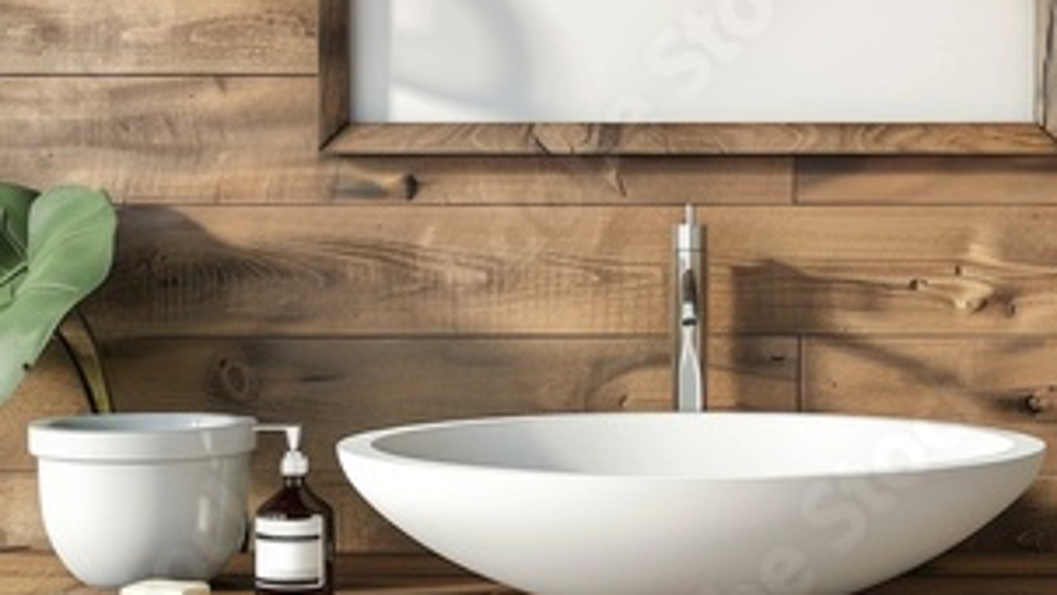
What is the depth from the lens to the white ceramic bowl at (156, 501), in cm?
147.9
